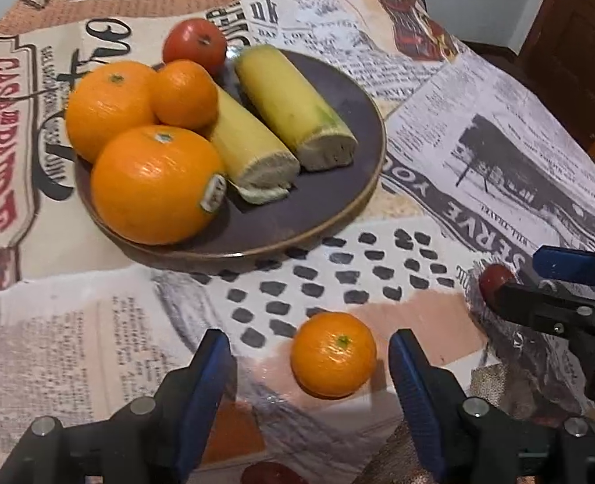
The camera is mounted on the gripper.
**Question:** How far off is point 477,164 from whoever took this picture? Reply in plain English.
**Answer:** Seen from the camera, point 477,164 lies at a depth of 238mm.

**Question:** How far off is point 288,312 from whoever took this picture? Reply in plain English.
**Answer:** Seen from the camera, point 288,312 lies at a depth of 158mm.

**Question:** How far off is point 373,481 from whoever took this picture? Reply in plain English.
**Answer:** Seen from the camera, point 373,481 lies at a depth of 116mm.

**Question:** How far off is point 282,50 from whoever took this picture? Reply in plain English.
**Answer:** Seen from the camera, point 282,50 lies at a depth of 255mm.

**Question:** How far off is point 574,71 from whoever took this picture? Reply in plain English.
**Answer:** Seen from the camera, point 574,71 lies at a depth of 1319mm.

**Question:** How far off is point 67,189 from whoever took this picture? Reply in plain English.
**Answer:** Seen from the camera, point 67,189 lies at a depth of 179mm.

